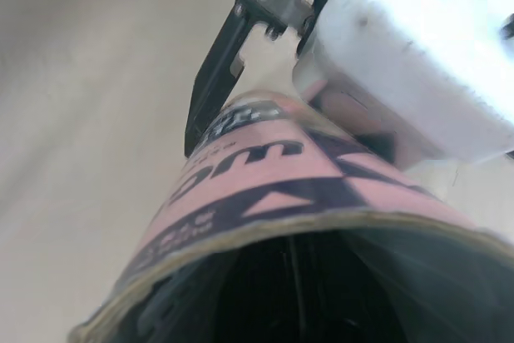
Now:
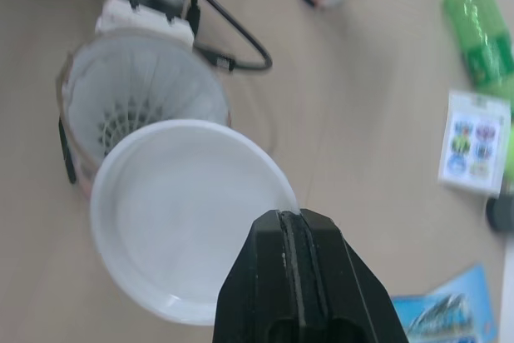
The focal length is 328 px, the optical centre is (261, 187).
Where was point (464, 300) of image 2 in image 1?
out of view
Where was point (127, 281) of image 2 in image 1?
moved
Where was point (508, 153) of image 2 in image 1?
out of view
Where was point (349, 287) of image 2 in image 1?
on the gripper
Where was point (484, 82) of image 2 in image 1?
out of view
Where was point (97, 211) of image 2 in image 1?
moved
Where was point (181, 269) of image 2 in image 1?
out of view
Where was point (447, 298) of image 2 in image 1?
out of view
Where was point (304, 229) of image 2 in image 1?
on the gripper
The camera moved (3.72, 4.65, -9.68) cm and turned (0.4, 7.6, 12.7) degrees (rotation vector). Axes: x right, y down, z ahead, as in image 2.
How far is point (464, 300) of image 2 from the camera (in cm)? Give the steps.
In image 1: out of view, so can't triangulate
Depth ≈ 43.2 cm
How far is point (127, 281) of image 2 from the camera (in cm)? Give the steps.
In image 1: it moved, so can't triangulate
Depth ≈ 10.8 cm
